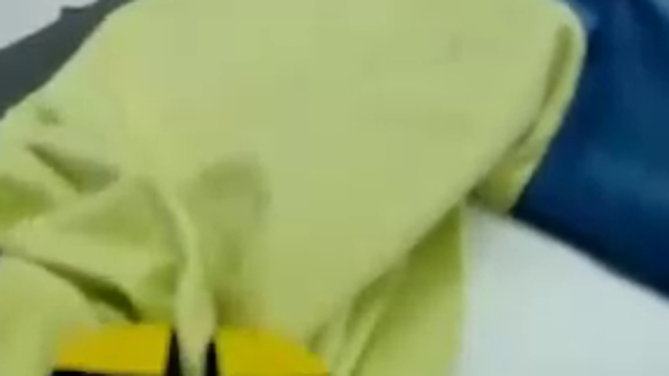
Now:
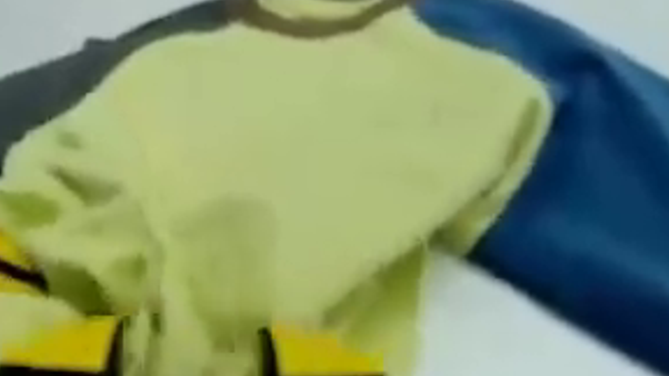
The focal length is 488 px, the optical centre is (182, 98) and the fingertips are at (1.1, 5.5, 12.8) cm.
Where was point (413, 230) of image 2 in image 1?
[447, 186]
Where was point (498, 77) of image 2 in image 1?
[520, 4]
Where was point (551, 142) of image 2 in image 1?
[587, 76]
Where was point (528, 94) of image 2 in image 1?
[558, 20]
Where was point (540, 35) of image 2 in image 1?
out of view
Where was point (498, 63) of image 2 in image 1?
out of view
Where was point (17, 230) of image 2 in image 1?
out of view
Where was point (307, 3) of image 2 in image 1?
out of view
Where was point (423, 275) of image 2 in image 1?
[462, 233]
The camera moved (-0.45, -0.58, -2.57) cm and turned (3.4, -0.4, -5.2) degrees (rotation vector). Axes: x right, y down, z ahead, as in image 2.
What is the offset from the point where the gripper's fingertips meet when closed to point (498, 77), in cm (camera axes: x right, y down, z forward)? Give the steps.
In image 1: (520, 4)
Lens distortion: too large to triangulate
Depth by eye ~ 17.1 cm
Right of the camera ~ 13.0 cm
Down from the camera ~ -0.9 cm
Offset = (right, down, depth) - fingertips = (13.0, -0.9, 17.1) - (1.1, 5.5, 12.8) = (11.9, -6.4, 4.3) cm
Between the fingers? no
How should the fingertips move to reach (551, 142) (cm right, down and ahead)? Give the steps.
In image 1: (587, 76)
Lens distortion: too large to triangulate
Depth by eye ~ 14.9 cm
Right of the camera ~ 14.3 cm
Down from the camera ~ 1.7 cm
Offset = (right, down, depth) - fingertips = (14.3, 1.7, 14.9) - (1.1, 5.5, 12.8) = (13.2, -3.8, 2.1) cm
Between the fingers? no
